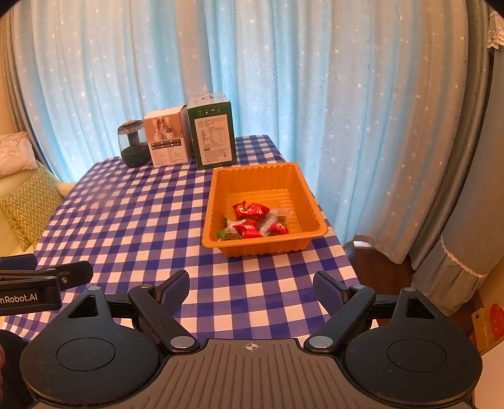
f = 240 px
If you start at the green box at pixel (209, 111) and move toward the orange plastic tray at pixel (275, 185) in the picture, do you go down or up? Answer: down
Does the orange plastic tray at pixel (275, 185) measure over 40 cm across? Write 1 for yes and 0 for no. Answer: 0
